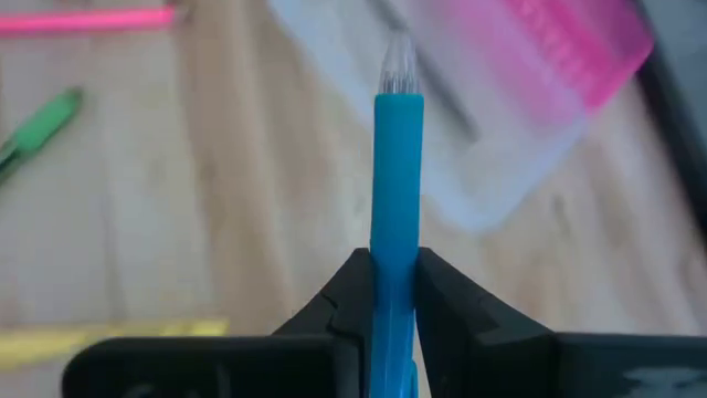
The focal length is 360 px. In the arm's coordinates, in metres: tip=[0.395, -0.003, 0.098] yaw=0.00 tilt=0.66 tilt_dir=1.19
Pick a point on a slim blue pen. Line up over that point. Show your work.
Slim blue pen: at (394, 176)
Spot straight below the gripper: (319, 276)
Error right in the image ≈ -0.007 m (as if seen from straight overhead; perspective puts the point's pixel right of the landing spot)
Error up in the image ≈ 0.020 m
Image right, in the arm's axes = (cos(yaw), sin(yaw)) = (cos(0.00), sin(0.00)) = (1.000, 0.000)
Image up, in the arm's axes = (-sin(yaw), cos(yaw)) = (0.000, 1.000)
Move = error right × image right + error up × image up = -0.007 × (1.000, 0.000) + 0.020 × (0.000, 1.000) = (-0.007, 0.020) m
Target = tip + move = (0.395, -0.003) + (-0.007, 0.020) = (0.388, 0.017) m
Distance to move = √((-0.007)² + 0.020²) = 0.021 m
Lined up before moving (within 0.02 m)? 0.021 ≥ 0.02, so no
